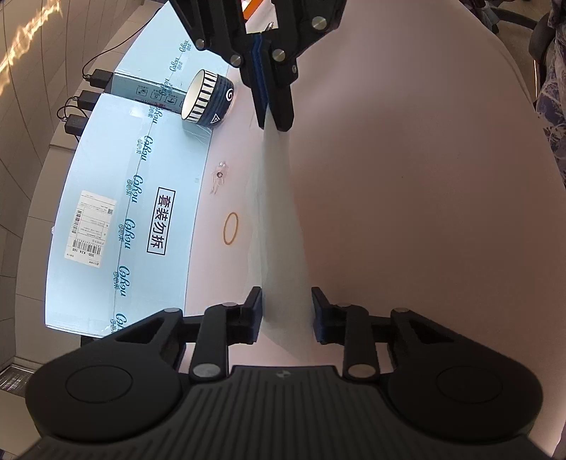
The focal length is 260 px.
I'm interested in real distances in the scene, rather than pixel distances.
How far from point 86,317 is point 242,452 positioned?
0.484 metres

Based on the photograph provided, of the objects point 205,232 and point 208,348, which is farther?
point 205,232

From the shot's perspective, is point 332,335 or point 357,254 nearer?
point 332,335

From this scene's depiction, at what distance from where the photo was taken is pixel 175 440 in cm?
3.4

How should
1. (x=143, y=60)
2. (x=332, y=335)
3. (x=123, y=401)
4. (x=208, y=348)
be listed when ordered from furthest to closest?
(x=143, y=60) → (x=332, y=335) → (x=208, y=348) → (x=123, y=401)

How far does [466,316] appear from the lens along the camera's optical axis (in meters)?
0.099

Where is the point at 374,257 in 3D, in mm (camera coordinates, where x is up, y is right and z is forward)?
(-16, 55, 154)

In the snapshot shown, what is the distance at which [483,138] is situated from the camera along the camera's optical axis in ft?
0.342

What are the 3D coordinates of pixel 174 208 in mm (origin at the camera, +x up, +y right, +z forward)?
(43, -214, 491)

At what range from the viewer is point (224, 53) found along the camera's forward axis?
0.408ft

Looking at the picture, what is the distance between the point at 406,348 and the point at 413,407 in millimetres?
27

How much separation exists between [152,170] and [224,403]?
1.696ft

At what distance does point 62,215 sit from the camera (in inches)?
13.97

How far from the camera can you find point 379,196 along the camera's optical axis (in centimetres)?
15.9

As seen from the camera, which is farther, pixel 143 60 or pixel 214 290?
pixel 143 60

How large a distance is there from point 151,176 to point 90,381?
499mm

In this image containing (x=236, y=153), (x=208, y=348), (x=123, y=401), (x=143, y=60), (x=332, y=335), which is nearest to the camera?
(x=123, y=401)

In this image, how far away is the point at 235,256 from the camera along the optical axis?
0.317 m

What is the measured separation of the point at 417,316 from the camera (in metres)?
0.090

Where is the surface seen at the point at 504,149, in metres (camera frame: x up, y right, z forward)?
(0.041, 0.111, 0.094)

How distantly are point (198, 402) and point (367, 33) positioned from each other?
0.933ft

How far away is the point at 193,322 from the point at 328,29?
14.2cm

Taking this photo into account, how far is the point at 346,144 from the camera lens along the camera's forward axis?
19.3 cm
